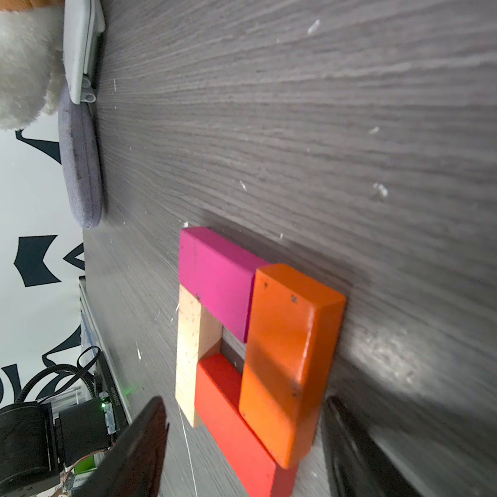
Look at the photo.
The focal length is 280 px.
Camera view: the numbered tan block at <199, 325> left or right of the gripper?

left

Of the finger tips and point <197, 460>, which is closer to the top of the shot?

the finger tips

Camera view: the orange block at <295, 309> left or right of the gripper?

right

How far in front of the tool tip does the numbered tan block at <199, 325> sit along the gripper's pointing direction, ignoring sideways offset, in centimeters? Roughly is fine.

5

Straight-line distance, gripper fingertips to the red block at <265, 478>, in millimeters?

32

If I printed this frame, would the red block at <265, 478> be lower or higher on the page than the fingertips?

lower

